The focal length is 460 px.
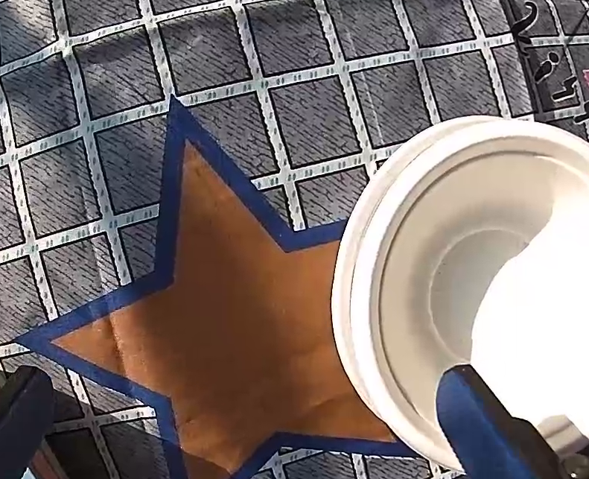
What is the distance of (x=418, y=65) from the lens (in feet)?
0.70

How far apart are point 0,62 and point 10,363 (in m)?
0.15

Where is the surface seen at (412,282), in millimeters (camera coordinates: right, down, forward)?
(51, 19, 195)

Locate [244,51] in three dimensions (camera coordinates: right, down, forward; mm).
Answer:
(-22, -87, 200)

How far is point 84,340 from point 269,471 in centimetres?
11.1

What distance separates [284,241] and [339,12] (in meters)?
0.12

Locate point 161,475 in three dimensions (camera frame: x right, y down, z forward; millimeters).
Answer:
(-63, 117, 198)

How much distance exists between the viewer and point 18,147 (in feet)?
0.60

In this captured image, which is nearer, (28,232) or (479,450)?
(479,450)

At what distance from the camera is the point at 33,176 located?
18.5 centimetres

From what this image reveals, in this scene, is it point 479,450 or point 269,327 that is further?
point 269,327

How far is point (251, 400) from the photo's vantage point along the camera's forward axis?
204mm

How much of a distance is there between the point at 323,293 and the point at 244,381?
0.178ft

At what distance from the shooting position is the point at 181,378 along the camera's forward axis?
199 millimetres

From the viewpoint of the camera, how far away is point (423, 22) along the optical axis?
0.21 meters

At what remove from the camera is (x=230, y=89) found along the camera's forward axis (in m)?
0.20

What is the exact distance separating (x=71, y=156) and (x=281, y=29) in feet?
0.38

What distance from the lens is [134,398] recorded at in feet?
0.64

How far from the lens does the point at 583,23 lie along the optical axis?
0.24 m
